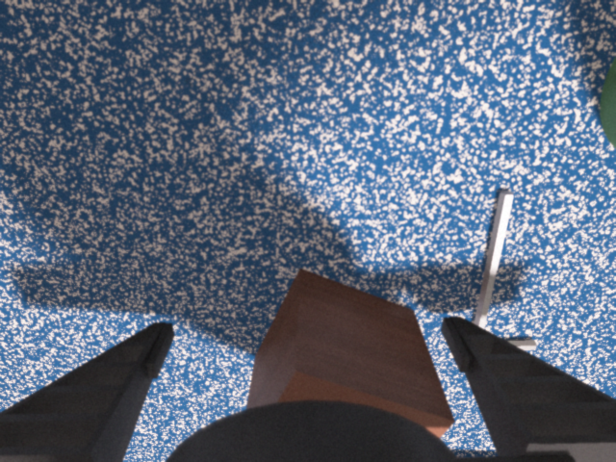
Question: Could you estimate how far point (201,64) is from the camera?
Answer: around 9.9 cm

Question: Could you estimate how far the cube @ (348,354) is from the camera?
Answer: around 10.1 cm

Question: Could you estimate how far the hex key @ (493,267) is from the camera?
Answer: around 12.2 cm

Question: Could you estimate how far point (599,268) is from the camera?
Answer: around 12.6 cm

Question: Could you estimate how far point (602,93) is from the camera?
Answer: around 10.1 cm

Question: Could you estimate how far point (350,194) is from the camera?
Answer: around 11.5 cm

